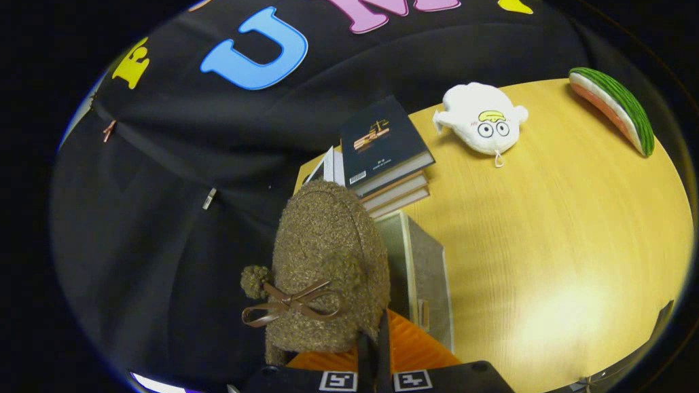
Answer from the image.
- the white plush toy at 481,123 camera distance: 33.8 centimetres
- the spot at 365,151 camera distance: 44.6 centimetres
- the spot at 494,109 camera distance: 32.5 centimetres
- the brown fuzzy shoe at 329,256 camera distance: 11.9 centimetres
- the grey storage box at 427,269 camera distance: 23.9 centimetres
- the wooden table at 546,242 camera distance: 23.6 centimetres
